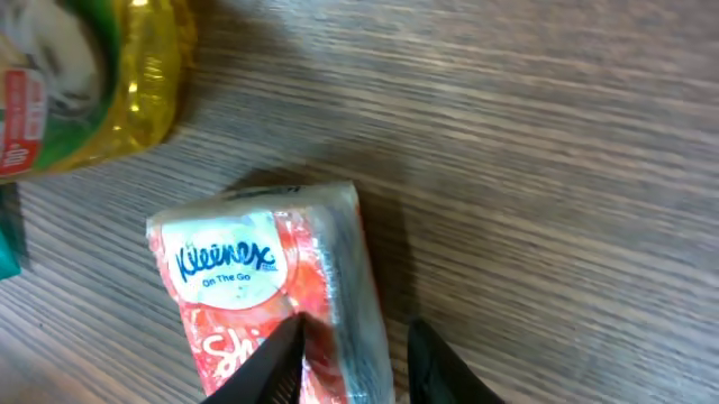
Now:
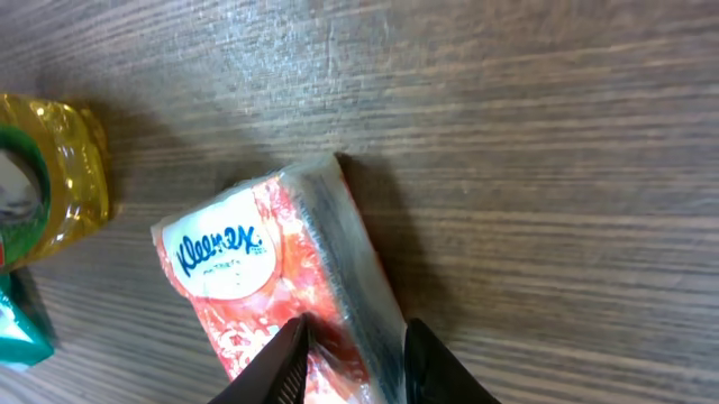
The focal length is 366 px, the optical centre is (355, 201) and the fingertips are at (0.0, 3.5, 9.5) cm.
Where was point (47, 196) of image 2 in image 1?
[111, 95]
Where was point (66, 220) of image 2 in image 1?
[114, 132]
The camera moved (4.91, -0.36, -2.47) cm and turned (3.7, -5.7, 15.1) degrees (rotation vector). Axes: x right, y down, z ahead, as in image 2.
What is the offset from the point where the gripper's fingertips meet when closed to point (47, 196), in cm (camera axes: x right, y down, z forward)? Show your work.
Same point in image 1: (111, 95)
Lens distortion: small
With the camera's turn undone = (111, 95) rotated by (-3.7, 5.7, -15.1) degrees = (148, 183)
Parallax in x = 148 - 47 = 101 px
Pixels from centre = 148 - 355 = -207 px
Depth = (focal length × move right - pixels from centre × move ahead) / parallax = (366 × 4.91 - (-207) × (-2.47)) / 101 = (1797.06 - 511.29) / 101 = 1285.77 / 101 = 12.7 cm
Right of the camera = (x - centre x) × depth / focal length = (47 - 355) × 12.7 / 366 = -10.7 cm
Down from the camera = (y - centre y) × depth / focal length = (196 - 201) × 12.7 / 366 = -0.2 cm
Offset = (right, down, depth) - fingertips = (-10.7, -0.2, 12.7) - (0.0, 3.5, 9.5) = (-10.7, -3.7, 3.2) cm
Between the fingers? no
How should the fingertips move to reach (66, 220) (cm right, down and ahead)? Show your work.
Same point in image 1: (114, 132)
Lens distortion: small
With the camera's turn undone = (114, 132) rotated by (-3.7, 5.7, -15.1) degrees = (158, 216)
Parallax in x = 158 - 66 = 92 px
Pixels from centre = 158 - 355 = -197 px
Depth = (focal length × move right - pixels from centre × move ahead) / parallax = (366 × 4.91 - (-197) × (-2.47)) / 92 = (1797.06 - 486.59) / 92 = 1310.47 / 92 = 14.2 cm
Right of the camera ≈ -11.4 cm
Down from the camera ≈ 0.8 cm
Offset = (right, down, depth) - fingertips = (-11.4, 0.8, 14.2) - (0.0, 3.5, 9.5) = (-11.4, -2.7, 4.7) cm
Between the fingers? no
